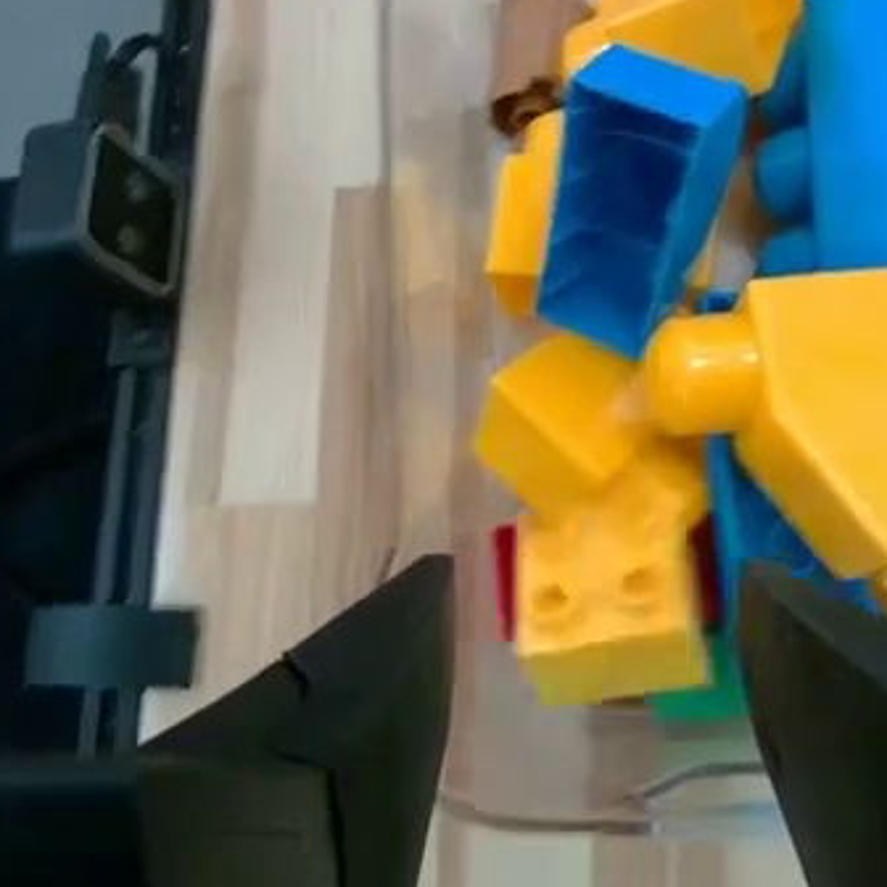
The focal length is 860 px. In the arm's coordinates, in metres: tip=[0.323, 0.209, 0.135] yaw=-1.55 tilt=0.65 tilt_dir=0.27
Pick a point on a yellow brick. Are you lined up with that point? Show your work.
Yellow brick: pixel (608, 587)
Going straight down, the gripper lands at: (638, 631)
Gap right in the picture ≈ -0.007 m
Gap up in the picture ≈ 0.011 m
Picture right, in the arm's axes = (cos(yaw), sin(yaw)) = (cos(-1.55), sin(-1.55)) = (0.021, -1.000)
Picture up, in the arm's axes = (-sin(yaw), cos(yaw)) = (1.000, 0.021)
Move = gap right * picture right + gap up * picture up = -0.007 * (0.021, -1.000) + 0.011 * (1.000, 0.021) = (0.011, 0.007) m
Goal = tip + move = (0.323, 0.209) + (0.011, 0.007) = (0.334, 0.216) m
Distance to move = sqrt(0.011^2 + 0.007^2) = 0.013 m
Lined up (within 0.02 m)? 0.013 < 0.02, so yes
